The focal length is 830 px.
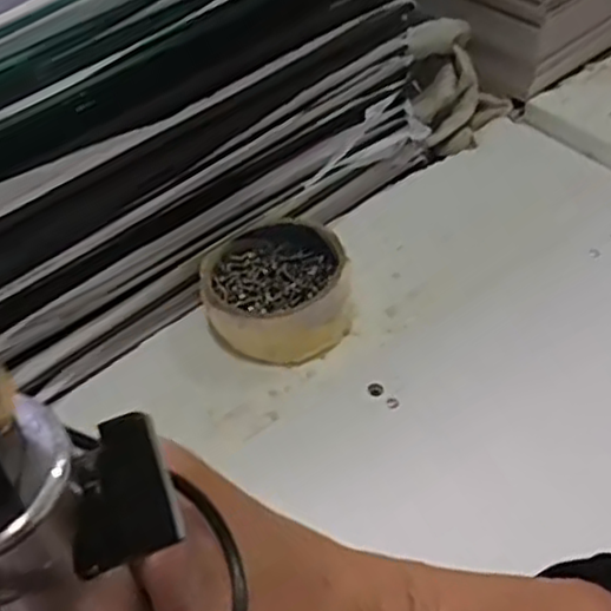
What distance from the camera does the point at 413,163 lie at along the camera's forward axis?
1.959ft

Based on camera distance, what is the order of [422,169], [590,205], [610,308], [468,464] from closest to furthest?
[468,464], [610,308], [590,205], [422,169]

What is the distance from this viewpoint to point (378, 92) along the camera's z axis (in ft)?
1.745

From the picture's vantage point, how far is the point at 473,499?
0.403 m

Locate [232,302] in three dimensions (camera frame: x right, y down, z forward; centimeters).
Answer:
(-4.2, -0.2, 47.7)

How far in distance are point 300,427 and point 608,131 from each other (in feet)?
1.129

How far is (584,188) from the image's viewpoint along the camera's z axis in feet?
1.840

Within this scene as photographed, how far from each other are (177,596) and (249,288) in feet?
1.098

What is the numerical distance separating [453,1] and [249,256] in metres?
0.296

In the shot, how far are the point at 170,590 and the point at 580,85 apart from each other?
60.0cm

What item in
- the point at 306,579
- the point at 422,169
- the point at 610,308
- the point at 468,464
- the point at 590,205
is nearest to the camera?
the point at 306,579

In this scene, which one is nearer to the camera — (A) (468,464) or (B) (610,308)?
(A) (468,464)

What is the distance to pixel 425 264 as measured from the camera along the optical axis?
0.523m

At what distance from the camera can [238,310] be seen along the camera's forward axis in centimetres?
45.5

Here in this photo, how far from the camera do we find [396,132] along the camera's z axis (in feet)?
1.820

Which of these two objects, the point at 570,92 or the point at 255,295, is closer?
the point at 255,295

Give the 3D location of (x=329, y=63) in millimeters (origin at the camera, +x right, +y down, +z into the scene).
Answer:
(14, -145, 495)

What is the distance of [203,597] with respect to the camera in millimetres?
164

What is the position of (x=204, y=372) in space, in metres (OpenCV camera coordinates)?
(-0.058, 0.038, 0.475)

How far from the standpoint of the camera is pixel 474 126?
24.69 inches

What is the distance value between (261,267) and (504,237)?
15.8cm

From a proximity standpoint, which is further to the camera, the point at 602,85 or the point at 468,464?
the point at 602,85

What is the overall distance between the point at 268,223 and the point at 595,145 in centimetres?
26.3
